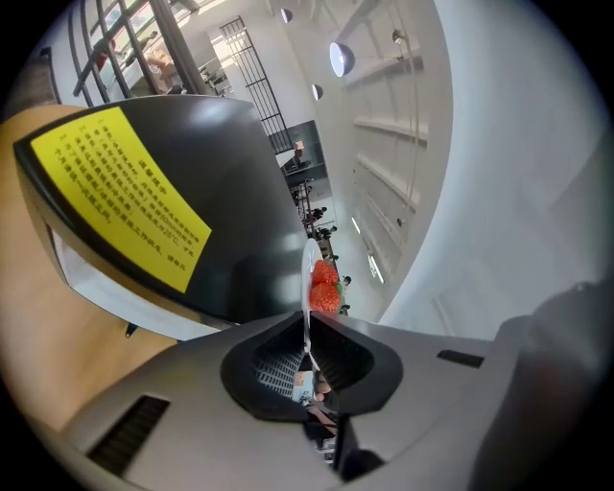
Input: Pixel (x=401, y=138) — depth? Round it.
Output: 237 cm
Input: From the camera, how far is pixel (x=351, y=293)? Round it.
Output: 479 cm
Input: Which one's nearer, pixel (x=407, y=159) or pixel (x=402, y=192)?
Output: pixel (x=407, y=159)
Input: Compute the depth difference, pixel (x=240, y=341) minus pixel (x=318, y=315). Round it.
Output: -4 cm
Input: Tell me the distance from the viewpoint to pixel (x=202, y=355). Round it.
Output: 5 cm
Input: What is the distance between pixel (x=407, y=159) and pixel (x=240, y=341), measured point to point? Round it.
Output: 376 cm
